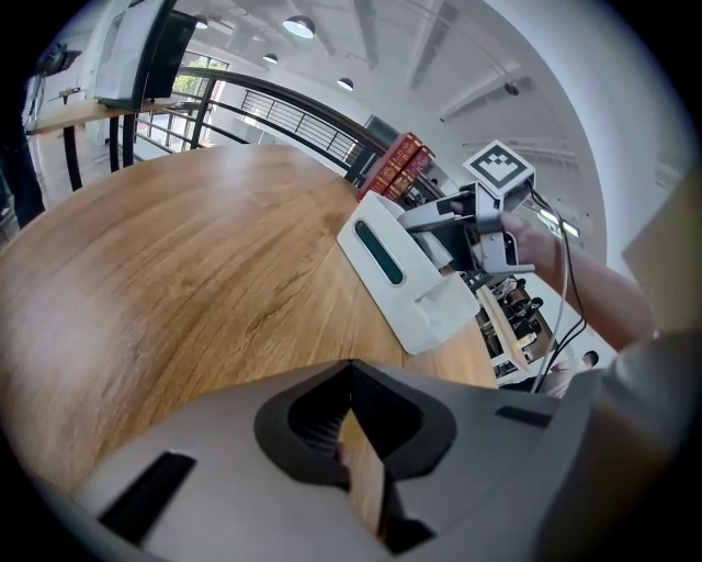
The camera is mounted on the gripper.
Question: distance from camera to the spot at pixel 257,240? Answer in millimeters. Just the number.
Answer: 190

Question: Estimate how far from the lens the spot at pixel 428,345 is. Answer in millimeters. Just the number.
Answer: 206

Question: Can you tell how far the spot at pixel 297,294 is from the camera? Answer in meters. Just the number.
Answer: 0.181

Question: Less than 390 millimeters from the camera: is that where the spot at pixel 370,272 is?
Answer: Yes.

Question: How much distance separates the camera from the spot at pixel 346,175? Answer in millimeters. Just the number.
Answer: 868

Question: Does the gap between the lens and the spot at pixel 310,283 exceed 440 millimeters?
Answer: No.

